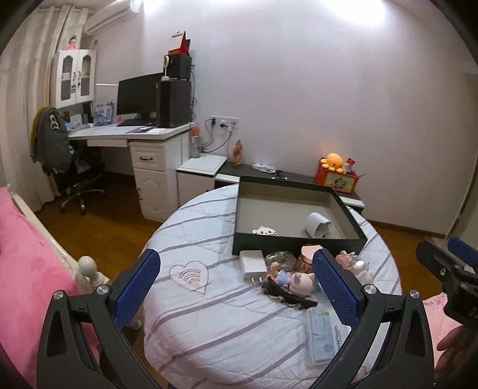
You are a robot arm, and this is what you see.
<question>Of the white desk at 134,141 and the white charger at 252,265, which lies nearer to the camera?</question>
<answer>the white charger</answer>
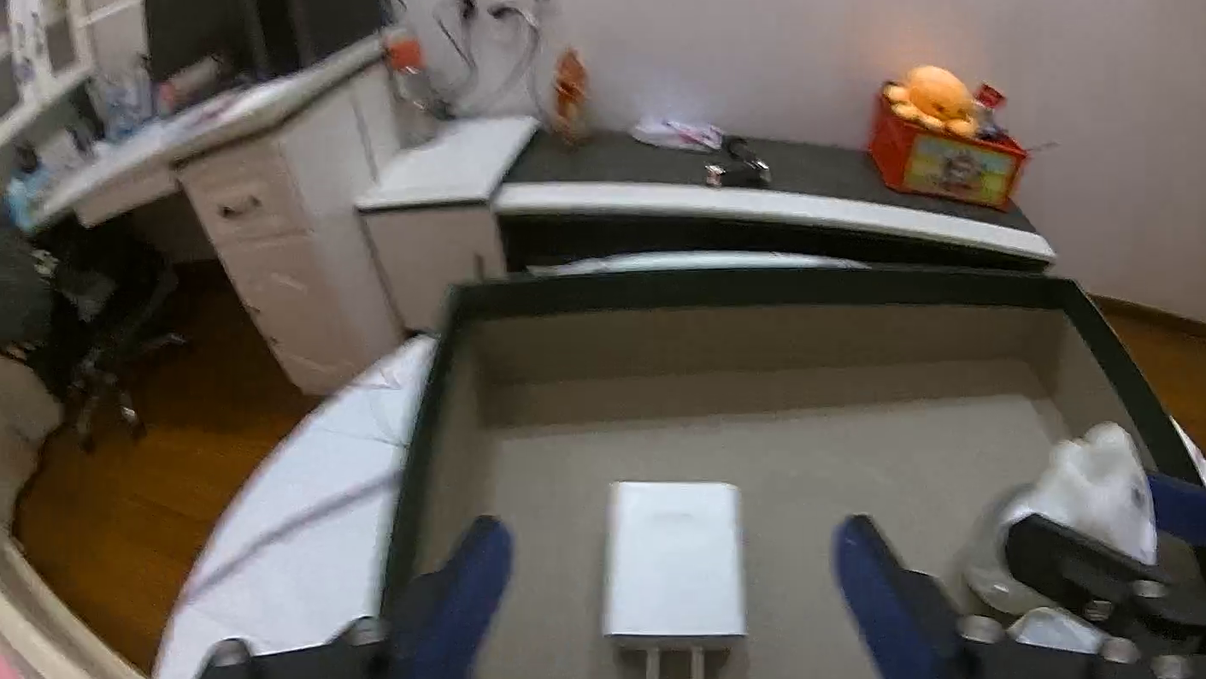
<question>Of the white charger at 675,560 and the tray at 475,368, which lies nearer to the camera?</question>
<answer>the white charger</answer>
